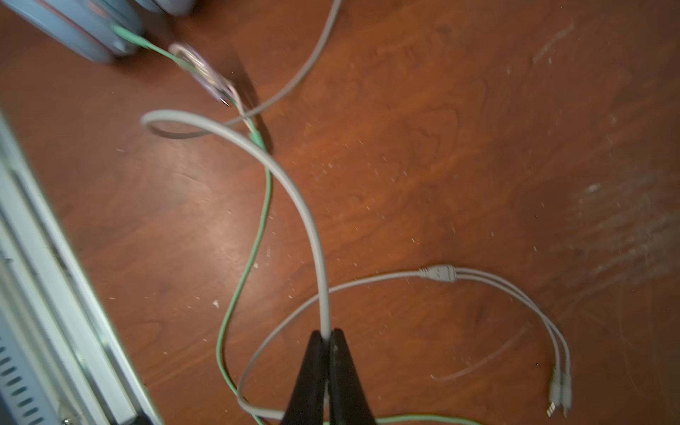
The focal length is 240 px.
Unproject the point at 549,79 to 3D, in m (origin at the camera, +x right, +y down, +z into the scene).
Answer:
(0.227, -0.121, 0.240)

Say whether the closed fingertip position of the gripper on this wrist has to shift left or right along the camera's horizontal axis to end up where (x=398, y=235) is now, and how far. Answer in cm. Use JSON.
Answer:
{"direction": "right", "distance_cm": 7.6}

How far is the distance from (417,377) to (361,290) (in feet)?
0.347

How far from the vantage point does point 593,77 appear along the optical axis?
24.1 cm

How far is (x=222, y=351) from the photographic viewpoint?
24.9 cm

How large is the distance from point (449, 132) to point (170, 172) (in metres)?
0.285

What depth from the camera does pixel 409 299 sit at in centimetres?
24.8

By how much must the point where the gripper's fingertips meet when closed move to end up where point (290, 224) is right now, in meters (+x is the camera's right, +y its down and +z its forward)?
(-0.035, -0.033, 0.149)

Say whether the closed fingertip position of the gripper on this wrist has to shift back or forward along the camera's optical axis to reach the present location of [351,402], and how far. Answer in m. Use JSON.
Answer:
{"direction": "back", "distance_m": 0.034}

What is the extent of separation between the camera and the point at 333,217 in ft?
0.800

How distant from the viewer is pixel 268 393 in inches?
9.84

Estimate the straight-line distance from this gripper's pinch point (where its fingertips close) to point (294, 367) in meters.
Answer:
0.190

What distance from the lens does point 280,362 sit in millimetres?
249

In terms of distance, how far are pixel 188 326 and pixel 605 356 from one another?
438 millimetres

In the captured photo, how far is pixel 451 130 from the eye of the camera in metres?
0.241

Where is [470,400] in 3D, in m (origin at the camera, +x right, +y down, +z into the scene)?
(0.154, 0.192, 0.252)

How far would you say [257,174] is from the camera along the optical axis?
242 millimetres

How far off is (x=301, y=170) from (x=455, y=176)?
0.518ft

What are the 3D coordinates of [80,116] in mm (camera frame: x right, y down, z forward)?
(-246, -85, 238)

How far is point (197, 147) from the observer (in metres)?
0.240

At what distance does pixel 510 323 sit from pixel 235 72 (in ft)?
1.220

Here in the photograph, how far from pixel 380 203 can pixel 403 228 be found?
0.112ft
